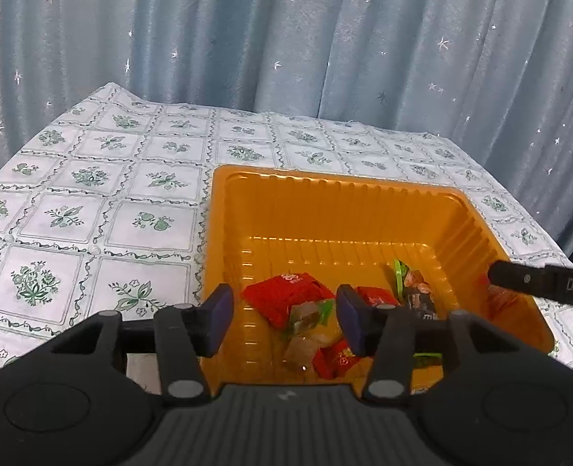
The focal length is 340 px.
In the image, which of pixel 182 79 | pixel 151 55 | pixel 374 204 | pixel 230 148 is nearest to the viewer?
pixel 374 204

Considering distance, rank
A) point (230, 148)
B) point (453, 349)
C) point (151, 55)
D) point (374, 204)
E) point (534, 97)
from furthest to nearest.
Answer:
point (534, 97) → point (151, 55) → point (230, 148) → point (374, 204) → point (453, 349)

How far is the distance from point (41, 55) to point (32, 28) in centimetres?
6.5

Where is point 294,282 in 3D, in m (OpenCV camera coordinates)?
(0.006, 0.039, 0.268)

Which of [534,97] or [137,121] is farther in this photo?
[534,97]

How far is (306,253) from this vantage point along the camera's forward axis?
0.335m

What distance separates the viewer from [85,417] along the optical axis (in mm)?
48

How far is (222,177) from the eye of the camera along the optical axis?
0.291m

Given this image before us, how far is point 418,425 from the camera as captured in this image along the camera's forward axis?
52 mm

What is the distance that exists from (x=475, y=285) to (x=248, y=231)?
0.234 metres

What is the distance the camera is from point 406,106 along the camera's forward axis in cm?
70.3

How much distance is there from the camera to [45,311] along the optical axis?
222 millimetres

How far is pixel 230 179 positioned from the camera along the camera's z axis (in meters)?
0.298

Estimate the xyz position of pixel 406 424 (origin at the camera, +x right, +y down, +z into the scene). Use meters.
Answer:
(0.021, 0.035, 0.052)

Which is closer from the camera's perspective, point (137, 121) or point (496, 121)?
point (137, 121)

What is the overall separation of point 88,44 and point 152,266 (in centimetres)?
52.6

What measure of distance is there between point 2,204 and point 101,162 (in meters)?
0.144

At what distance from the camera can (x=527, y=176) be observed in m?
0.830

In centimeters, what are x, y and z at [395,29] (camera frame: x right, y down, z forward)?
(23.4, -43.0, 61.1)

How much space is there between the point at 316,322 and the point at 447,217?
20.4 cm

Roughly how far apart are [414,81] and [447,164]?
0.712ft

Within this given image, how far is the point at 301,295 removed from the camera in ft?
0.864

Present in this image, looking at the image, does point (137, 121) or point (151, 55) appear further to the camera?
point (151, 55)
